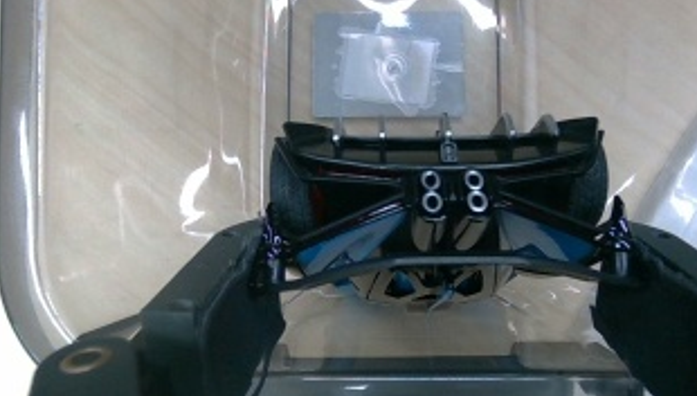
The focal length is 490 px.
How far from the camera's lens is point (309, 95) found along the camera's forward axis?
23.6 cm

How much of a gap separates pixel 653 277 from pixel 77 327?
0.787 feet

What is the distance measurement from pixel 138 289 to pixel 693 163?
0.874ft

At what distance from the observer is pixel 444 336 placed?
220mm

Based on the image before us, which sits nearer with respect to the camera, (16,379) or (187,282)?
(187,282)

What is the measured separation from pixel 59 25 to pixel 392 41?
0.522ft

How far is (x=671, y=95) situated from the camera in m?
0.22

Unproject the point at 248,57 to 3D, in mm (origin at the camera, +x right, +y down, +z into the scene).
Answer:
(-47, -67, 241)

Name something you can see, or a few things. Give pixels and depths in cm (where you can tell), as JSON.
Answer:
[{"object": "label", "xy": [387, 64], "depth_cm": 23.2}, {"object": "small black toy car", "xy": [439, 178]}, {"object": "box floor", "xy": [147, 93], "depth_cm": 24.3}]

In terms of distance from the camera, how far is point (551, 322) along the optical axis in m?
0.22

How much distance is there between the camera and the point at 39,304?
23.7cm

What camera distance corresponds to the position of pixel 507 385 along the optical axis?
0.270ft

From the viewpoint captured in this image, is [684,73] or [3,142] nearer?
[684,73]

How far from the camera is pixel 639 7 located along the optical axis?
22.8 cm

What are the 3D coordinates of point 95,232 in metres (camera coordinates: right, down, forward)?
(-0.116, 0.017, 0.238)

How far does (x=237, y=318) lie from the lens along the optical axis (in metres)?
0.08

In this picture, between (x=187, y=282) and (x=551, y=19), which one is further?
(x=551, y=19)

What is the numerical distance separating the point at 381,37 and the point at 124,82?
0.12 metres
